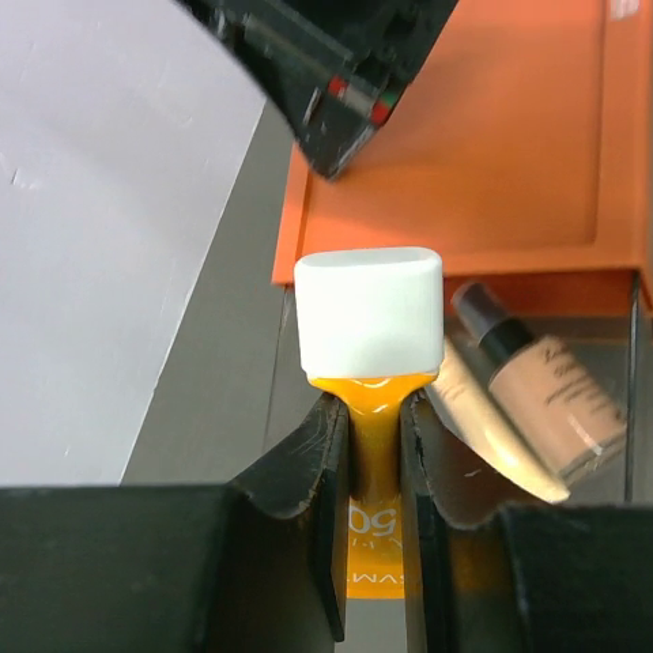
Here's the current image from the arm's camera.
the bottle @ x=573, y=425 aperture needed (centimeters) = 4
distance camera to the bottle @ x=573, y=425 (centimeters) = 21
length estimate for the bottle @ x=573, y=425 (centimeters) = 10
